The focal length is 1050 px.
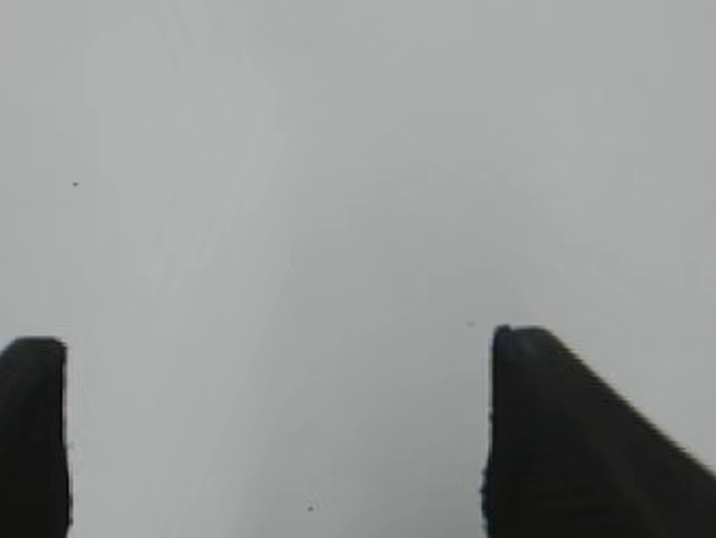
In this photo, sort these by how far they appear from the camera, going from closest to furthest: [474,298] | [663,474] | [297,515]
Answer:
[663,474] → [297,515] → [474,298]

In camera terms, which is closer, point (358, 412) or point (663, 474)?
point (663, 474)

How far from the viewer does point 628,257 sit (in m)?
0.40

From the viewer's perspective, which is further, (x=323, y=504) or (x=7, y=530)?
(x=323, y=504)

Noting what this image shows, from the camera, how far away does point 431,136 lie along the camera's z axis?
0.43m

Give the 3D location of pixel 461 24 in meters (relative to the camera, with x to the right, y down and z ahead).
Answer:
(0.045, -0.107, 0.461)

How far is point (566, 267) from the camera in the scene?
399 mm

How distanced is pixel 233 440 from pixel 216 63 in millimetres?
167

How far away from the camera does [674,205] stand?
41.8cm

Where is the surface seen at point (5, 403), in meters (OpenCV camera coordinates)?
(-0.033, 0.013, 0.098)

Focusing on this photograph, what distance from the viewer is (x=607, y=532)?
8.6 centimetres

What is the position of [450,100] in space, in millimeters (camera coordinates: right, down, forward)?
(38, -70, 437)

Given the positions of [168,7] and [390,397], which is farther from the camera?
[168,7]

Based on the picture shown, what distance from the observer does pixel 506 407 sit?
4.40 inches

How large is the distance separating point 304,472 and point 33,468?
0.25 meters

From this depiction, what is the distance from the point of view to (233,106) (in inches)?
16.73

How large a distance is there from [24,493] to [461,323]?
0.953 ft

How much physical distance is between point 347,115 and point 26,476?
1.116 ft

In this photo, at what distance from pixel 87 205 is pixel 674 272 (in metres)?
0.22

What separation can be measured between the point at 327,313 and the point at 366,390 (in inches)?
1.27

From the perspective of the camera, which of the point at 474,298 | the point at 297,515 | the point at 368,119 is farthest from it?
the point at 368,119

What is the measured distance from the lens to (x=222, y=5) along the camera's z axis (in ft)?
1.49

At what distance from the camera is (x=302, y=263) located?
389mm
